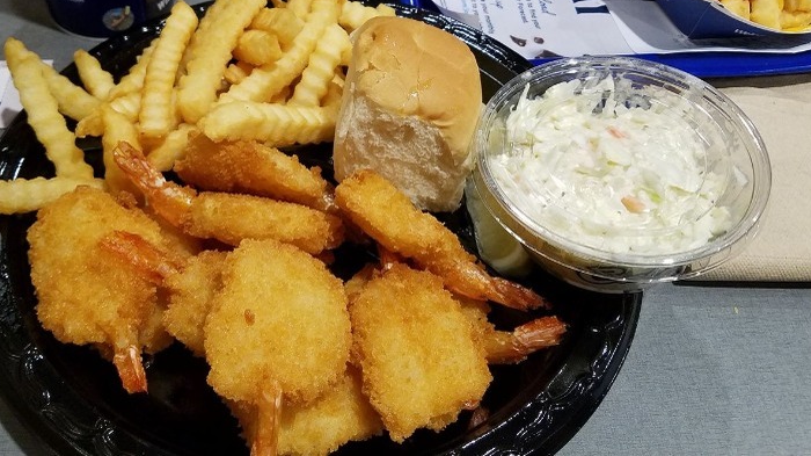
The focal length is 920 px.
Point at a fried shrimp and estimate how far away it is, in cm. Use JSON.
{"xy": [229, 210], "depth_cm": 31.2}
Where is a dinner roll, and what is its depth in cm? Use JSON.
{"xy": [410, 109], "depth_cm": 32.1}
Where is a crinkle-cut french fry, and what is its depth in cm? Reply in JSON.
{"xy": [226, 37], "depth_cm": 34.1}
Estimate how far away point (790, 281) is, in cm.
36.4
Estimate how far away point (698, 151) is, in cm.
33.1
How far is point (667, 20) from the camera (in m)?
0.46
